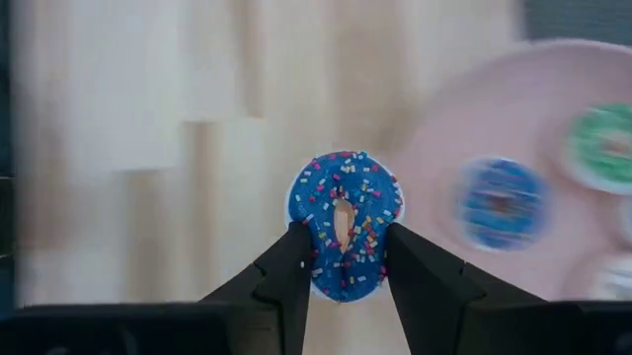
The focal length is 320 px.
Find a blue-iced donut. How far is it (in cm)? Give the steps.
Pixel: (501, 216)
Opposite edges: (493, 248), (513, 162)
Apparent size = sqrt((513 - 493)^2 + (248 - 162)^2) = 88 px
Real size ≈ 4.7 cm
Distance from the camera = focal length * real size / apparent size = 320 * 4.7 / 88 = 17.1 cm
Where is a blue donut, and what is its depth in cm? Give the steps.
Pixel: (343, 176)
Opposite edges: (328, 154), (375, 287)
Apparent size = sqrt((375 - 328)^2 + (287 - 154)^2) = 141 px
Real size ≈ 4.7 cm
Distance from the camera = focal length * real size / apparent size = 320 * 4.7 / 141 = 10.7 cm
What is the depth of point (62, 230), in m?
0.186
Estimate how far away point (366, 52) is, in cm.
19.4
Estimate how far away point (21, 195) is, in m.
0.185
